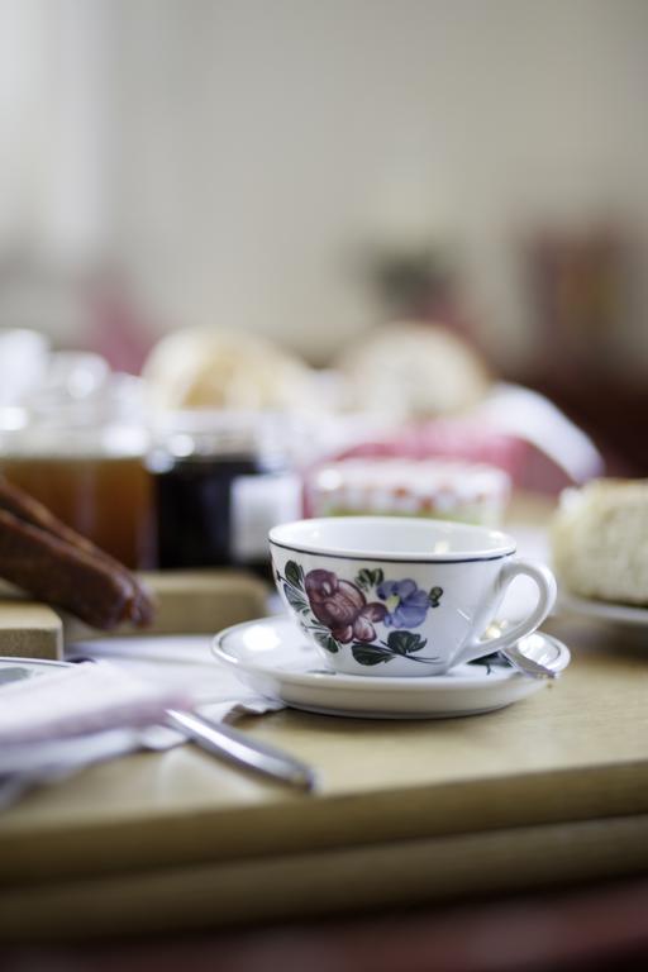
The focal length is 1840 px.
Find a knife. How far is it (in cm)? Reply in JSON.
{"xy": [242, 749], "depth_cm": 70.9}
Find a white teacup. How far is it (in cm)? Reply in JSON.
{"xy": [401, 590], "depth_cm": 76.0}
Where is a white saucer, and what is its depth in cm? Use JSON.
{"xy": [373, 696], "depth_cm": 75.2}
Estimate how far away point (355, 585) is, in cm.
76.3
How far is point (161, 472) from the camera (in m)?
1.08
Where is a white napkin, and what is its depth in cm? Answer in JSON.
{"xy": [180, 672], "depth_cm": 86.1}
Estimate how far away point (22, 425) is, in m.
1.07
